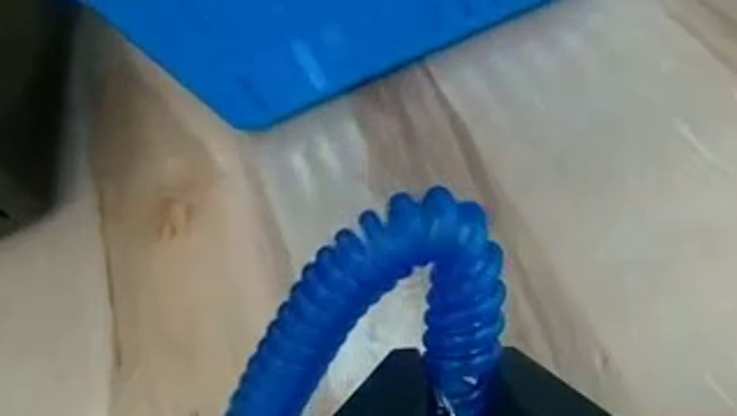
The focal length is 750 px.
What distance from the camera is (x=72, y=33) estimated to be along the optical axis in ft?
0.79

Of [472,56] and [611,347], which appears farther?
[472,56]

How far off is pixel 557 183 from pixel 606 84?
26mm

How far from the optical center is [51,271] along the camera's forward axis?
176 mm

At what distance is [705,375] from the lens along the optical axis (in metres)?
0.11

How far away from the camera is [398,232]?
9.7 centimetres

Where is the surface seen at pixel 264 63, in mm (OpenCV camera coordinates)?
(-21, -30, 159)

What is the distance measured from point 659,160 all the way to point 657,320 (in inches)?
1.28

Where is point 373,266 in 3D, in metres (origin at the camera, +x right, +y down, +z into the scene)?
(0.001, 0.008, 0.098)

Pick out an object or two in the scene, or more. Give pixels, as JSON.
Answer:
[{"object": "blue coiled ring", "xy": [380, 315]}]

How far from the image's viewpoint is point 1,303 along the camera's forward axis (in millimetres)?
176

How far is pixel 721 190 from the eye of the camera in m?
0.12

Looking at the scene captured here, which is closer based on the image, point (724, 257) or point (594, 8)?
point (724, 257)

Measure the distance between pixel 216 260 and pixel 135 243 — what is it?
2.4 cm

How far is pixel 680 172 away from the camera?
13.0cm

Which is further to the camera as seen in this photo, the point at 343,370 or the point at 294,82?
the point at 294,82

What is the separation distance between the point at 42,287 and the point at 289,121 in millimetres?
68

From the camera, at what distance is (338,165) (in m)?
0.16
